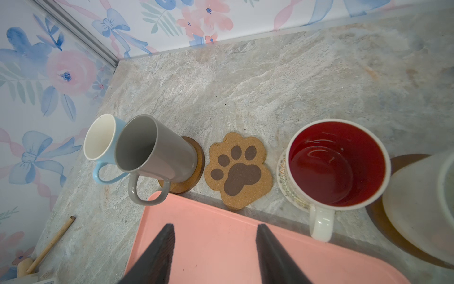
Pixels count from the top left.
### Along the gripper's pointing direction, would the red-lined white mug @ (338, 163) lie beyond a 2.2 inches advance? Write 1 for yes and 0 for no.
1

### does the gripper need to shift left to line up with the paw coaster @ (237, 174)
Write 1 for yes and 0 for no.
0

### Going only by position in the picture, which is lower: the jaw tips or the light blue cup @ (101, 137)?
the jaw tips

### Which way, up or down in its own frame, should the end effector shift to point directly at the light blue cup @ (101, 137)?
down

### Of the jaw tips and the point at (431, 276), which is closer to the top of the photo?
the jaw tips

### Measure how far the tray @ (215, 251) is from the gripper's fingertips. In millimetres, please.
191 millimetres

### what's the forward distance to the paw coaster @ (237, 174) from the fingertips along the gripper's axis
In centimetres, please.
15.8 centimetres

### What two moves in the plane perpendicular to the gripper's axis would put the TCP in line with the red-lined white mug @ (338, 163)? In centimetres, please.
right by 17.0 centimetres, then down by 3.4 centimetres

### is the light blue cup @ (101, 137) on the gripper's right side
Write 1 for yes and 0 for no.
0

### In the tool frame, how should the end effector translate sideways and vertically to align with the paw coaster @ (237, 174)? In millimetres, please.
right by 41 millimetres, then down by 81 millimetres

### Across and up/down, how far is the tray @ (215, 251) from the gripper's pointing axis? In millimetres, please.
right by 3 millimetres, then down by 169 millimetres

